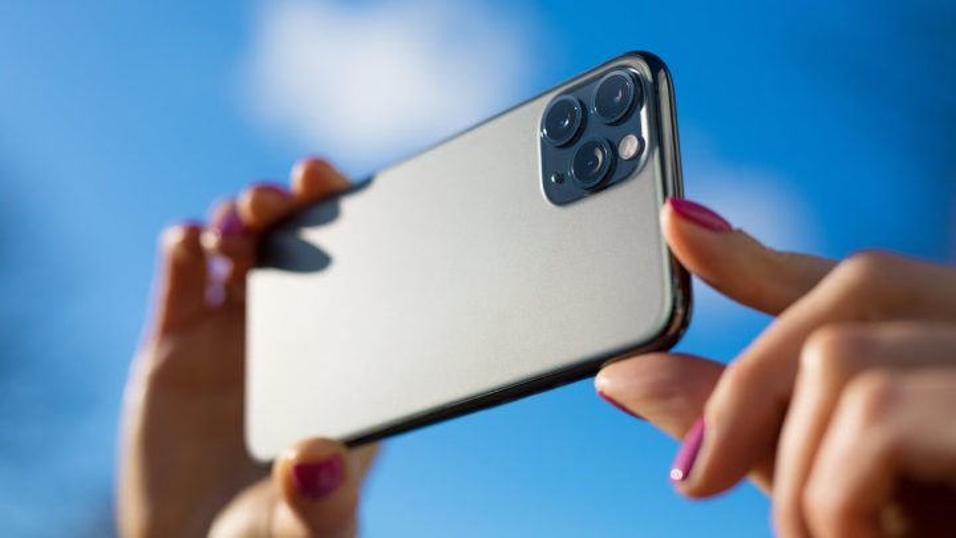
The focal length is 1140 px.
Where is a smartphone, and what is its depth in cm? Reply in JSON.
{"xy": [473, 267], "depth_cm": 30.4}
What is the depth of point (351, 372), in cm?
34.1
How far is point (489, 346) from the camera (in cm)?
29.1
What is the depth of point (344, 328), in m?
0.351
